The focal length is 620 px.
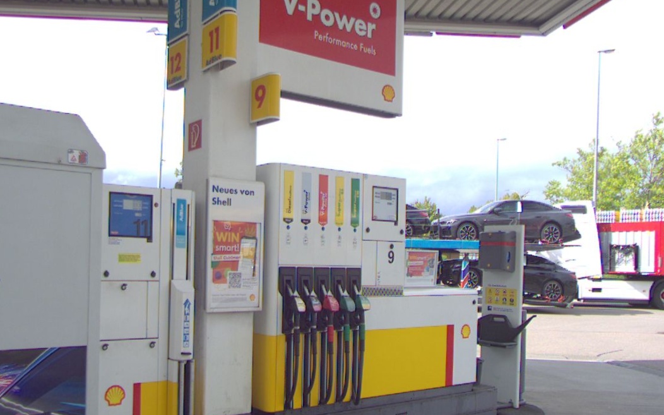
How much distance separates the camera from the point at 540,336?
1371cm

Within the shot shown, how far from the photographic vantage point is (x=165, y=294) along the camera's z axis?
12.6ft

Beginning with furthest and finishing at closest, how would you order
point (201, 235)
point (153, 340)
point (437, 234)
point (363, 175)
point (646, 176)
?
point (646, 176) → point (437, 234) → point (363, 175) → point (201, 235) → point (153, 340)

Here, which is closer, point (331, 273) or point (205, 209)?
point (205, 209)

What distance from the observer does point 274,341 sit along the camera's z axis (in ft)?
14.3

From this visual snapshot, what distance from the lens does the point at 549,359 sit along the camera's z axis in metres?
10.6

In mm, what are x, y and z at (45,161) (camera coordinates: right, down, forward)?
(-1576, -253, 3258)

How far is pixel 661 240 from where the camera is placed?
25.4 meters

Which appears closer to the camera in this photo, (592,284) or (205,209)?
(205,209)

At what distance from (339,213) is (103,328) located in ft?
6.70

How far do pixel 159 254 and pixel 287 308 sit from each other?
3.37 ft

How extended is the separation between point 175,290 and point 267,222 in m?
0.88

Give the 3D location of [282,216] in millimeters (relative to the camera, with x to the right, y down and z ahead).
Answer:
(-361, 63, 4434)

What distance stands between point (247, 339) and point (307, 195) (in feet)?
3.66

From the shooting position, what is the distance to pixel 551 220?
73.7ft

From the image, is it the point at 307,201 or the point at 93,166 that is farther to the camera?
the point at 307,201

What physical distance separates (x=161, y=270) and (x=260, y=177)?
102 centimetres

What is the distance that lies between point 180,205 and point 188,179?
33cm

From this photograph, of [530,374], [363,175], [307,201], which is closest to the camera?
[307,201]

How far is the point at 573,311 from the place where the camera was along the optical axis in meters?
21.3

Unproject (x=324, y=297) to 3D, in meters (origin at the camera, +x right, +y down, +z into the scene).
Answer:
(-0.07, 0.64, 4.58)

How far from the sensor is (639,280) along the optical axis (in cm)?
2528

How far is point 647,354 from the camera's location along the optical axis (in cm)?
1191
